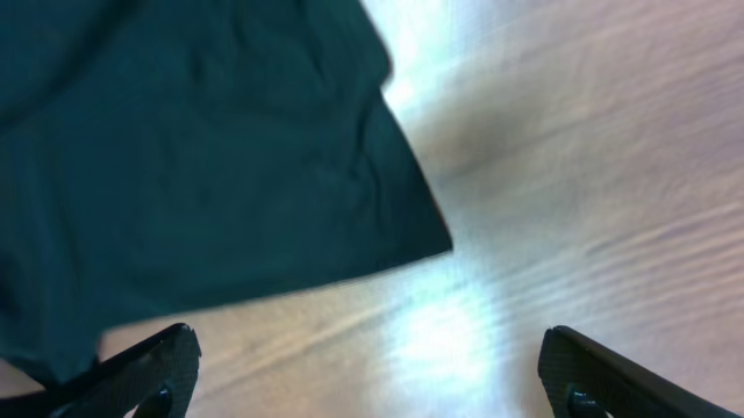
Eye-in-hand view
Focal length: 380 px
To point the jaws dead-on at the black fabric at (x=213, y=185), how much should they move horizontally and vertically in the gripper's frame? left by 13.0cm, down by 4.1cm
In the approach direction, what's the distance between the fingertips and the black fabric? around 21.8cm
